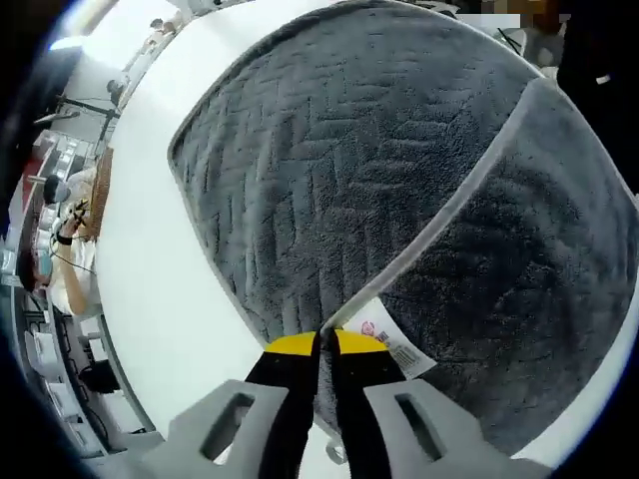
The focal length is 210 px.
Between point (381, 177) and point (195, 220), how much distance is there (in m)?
0.17

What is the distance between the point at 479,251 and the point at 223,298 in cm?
18.6

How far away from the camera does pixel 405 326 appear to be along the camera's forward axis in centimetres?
10.3

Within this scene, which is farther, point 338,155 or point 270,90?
point 270,90

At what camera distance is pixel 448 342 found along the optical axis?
0.09 meters

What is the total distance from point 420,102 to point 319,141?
7.4 cm

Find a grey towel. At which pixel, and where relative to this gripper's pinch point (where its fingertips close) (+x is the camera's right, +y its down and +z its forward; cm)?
(339,170), offset (1.3, -9.3, -0.1)

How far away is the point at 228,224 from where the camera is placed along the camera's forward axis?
0.16 meters

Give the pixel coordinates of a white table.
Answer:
[160, 290]

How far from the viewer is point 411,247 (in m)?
0.10

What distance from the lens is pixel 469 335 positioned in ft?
0.29

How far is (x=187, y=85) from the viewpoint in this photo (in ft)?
0.78

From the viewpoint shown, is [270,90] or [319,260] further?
[270,90]

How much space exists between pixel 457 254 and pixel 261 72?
0.775 feet

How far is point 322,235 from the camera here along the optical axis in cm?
12.5

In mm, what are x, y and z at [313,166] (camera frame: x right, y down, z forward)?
(-6, -48, 130)

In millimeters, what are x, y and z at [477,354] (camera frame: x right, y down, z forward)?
(90, 67, 84)

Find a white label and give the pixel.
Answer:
(384, 339)

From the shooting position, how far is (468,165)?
0.09m

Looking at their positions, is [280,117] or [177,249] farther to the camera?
[177,249]
